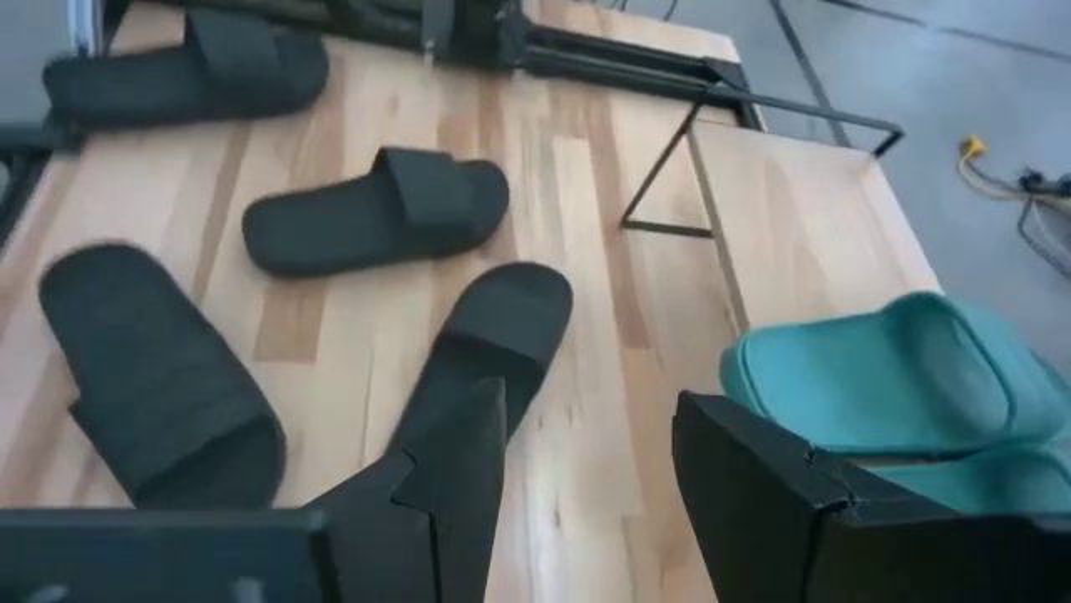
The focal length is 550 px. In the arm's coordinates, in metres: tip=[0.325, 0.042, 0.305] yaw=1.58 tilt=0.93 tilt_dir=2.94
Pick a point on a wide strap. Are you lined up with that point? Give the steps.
Wide strap: at (425, 173)
Where the gripper would land if it went straight down: (429, 558)
Offset right in the picture ≈ -0.039 m
Offset up in the picture ≈ 0.303 m
Picture right, in the arm's axes = (cos(yaw), sin(yaw)) = (cos(1.58), sin(1.58)) = (-0.009, 1.000)
Picture up, in the arm's axes = (-sin(yaw), cos(yaw)) = (-1.000, -0.009)
Move = offset right × picture right + offset up × picture up = -0.039 × (-0.009, 1.000) + 0.303 × (-1.000, -0.009) = (-0.303, -0.042) m
New position = tip + move = (0.325, 0.042) + (-0.303, -0.042) = (0.022, 0.000) m
Length of the move = √((-0.303)² + (-0.042)²) = 0.306 m
Lined up (within 0.02 m)? 0.306 ≥ 0.02, so no
